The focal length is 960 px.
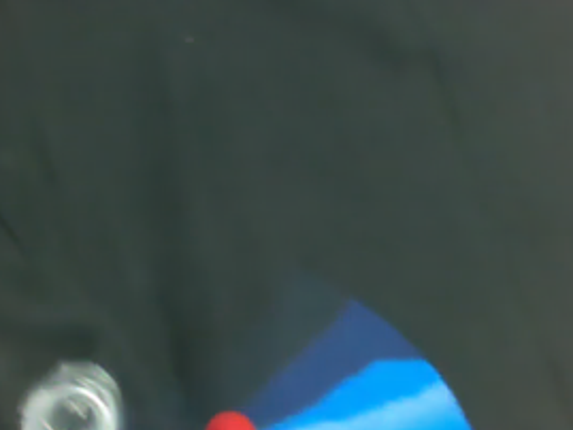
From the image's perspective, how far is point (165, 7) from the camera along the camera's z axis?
1.672 feet

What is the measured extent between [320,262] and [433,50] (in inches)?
5.23

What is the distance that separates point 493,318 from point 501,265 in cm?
2.9

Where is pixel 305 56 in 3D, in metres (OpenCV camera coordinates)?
(0.010, -0.086, 0.520)

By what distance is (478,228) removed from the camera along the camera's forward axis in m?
0.529

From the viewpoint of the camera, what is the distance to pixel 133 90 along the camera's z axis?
19.85 inches

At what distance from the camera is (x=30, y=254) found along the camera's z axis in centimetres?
49.1

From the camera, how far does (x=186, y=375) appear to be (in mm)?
500

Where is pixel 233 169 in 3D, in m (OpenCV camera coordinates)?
(-0.028, -0.024, 0.511)

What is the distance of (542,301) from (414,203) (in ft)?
0.289

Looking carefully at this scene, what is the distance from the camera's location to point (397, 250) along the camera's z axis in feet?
1.712

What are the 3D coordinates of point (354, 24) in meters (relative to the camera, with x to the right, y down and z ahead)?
(0.037, -0.104, 0.525)

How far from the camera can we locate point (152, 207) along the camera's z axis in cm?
50.2

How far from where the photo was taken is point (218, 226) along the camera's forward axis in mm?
507

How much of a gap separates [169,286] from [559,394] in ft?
0.719

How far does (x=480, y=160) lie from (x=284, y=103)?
11.2 cm

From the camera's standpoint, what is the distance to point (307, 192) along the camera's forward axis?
51.6 cm

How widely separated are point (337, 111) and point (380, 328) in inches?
4.69
